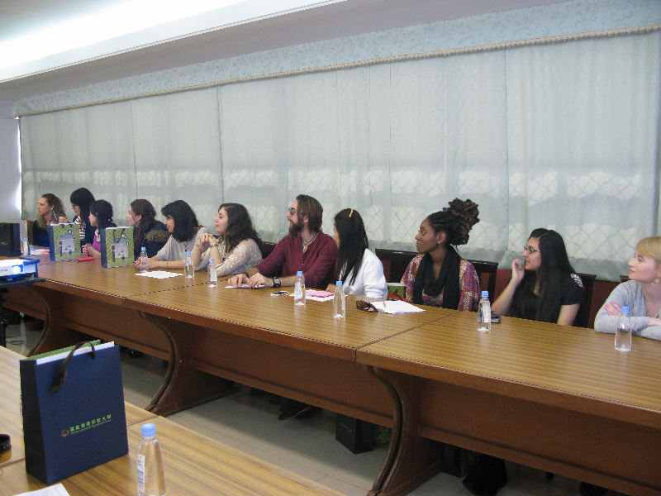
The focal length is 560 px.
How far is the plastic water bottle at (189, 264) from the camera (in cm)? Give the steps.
Opposite edges: (188, 250), (189, 278)
True span: about 18.6 cm
Span in pixels = sqrt((189 - 188)^2 + (278 - 250)^2) = 28 px
Distance = focal length * true span / span in pixels = 560 * 18.6 / 28 = 372.0 cm
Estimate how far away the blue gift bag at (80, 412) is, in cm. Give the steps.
Opposite edges: (71, 346), (71, 476)
True span: about 29.2 cm
Span in pixels = 476 - 346 = 130 px
Distance = focal length * true span / span in pixels = 560 * 29.2 / 130 = 125.8 cm
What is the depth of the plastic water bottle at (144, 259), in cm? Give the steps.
Opposite edges: (142, 246), (144, 272)
True span: about 18.5 cm
Span in pixels = sqrt((144 - 142)^2 + (272 - 246)^2) = 26 px
Distance = focal length * true span / span in pixels = 560 * 18.5 / 26 = 398.5 cm
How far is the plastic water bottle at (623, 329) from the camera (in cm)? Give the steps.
Opposite edges: (623, 306), (623, 351)
True span: about 17.1 cm
Span in pixels = 351 - 306 = 45 px
Distance = focal length * true span / span in pixels = 560 * 17.1 / 45 = 212.8 cm
